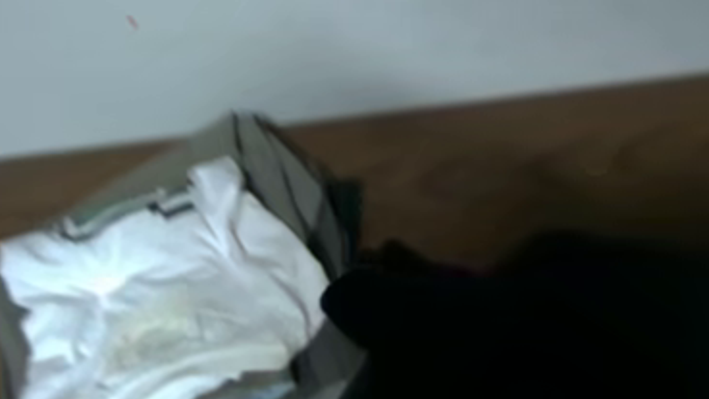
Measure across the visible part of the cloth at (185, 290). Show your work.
True size ≈ 21.1 cm
Edges: (28, 360), (299, 241)
Size in the image = √((299 - 28)² + (360 - 241)²) = 296 px
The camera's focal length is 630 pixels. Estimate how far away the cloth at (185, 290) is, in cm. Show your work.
Depth = focal length · true size / size in the image = 630 · 21.1 / 296 = 44.9 cm
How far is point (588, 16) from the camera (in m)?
0.64
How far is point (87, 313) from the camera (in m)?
0.48
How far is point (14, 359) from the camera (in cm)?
46.0
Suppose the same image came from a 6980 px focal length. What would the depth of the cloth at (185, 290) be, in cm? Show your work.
Depth = focal length · true size / size in the image = 6980 · 21.1 / 296 = 497.6 cm
